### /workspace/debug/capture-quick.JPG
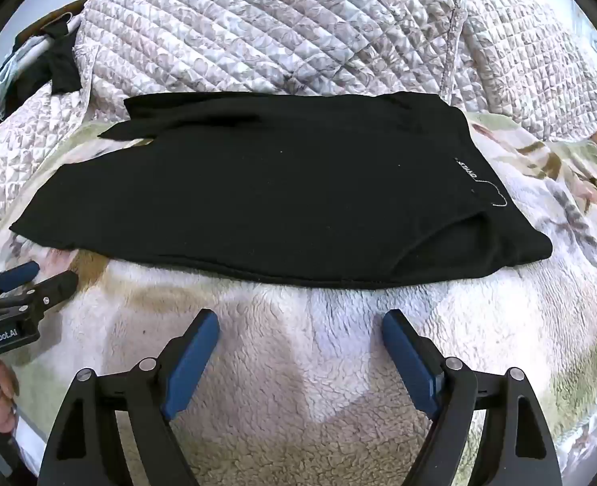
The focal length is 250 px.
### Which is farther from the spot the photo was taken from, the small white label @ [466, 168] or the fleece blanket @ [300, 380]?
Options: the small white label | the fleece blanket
the small white label

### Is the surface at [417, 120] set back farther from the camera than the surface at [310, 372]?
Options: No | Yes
Yes

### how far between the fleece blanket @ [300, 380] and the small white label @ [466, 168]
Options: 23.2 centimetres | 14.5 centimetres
23.2 centimetres

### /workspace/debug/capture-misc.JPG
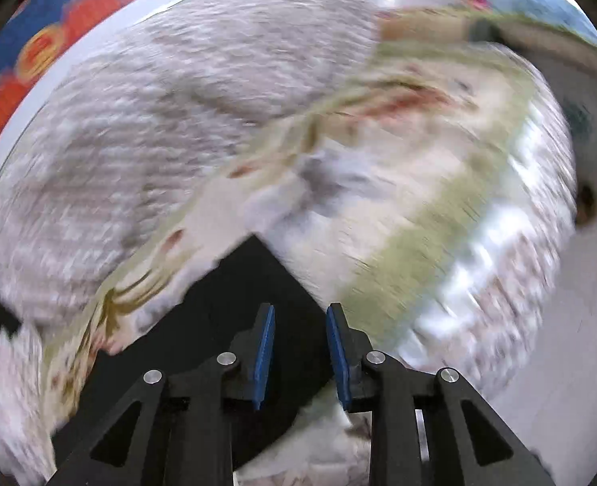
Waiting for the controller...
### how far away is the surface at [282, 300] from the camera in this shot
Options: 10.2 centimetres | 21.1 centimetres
21.1 centimetres

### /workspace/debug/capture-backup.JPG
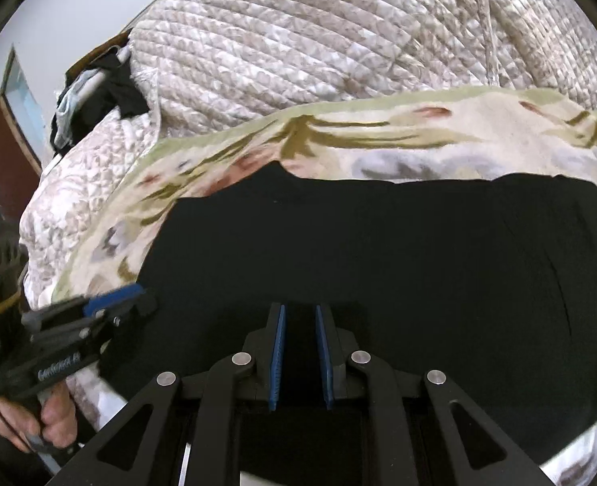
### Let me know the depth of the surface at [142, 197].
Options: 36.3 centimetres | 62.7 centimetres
36.3 centimetres

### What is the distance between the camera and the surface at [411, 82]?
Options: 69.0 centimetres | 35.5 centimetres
35.5 centimetres

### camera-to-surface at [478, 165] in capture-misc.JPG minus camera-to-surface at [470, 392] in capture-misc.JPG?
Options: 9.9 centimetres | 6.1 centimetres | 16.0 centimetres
16.0 centimetres

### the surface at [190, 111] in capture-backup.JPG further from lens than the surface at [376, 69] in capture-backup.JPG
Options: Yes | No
Yes

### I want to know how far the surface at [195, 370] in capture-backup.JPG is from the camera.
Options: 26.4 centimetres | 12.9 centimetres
12.9 centimetres

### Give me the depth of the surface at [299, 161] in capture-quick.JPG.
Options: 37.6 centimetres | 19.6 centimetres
19.6 centimetres

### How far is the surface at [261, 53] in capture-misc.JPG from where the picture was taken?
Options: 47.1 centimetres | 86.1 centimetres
47.1 centimetres

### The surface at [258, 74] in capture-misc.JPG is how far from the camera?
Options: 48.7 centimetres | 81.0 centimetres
48.7 centimetres

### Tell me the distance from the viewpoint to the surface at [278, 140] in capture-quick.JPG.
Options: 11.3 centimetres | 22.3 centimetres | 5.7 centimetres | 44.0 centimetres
22.3 centimetres

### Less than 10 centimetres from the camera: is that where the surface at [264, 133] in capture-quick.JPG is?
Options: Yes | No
No

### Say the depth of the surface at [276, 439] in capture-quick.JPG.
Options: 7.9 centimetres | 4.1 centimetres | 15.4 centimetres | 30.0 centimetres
7.9 centimetres

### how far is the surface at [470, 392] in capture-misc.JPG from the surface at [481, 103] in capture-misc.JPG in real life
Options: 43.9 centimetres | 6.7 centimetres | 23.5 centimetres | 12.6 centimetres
43.9 centimetres

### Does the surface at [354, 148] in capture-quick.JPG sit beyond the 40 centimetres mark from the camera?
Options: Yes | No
No

